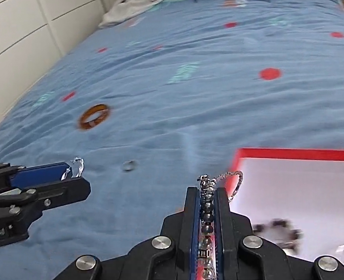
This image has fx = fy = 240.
Give me the direct distance from the box at pixel column 319, row 155 to the spot at column 63, row 88.
Answer:
74.4 cm
Give me the direct distance from the spot at column 127, row 4 to the spot at column 128, row 112.
Answer:
125.8 cm
Give me the direct distance from the spot at column 35, row 186 to the spot at column 144, row 125.
Answer:
29.2 cm
Give me the direct distance from the spot at column 243, row 272 to the spot at column 118, row 9.
Answer:
169.3 cm
Ranking the spot at column 128, row 112 and the box at pixel column 319, row 155 by distance from the camera, which comes out farther?
Answer:
The spot at column 128, row 112.
Quick one: depth of the spot at column 63, row 88?
Answer:
Its depth is about 73.2 cm.
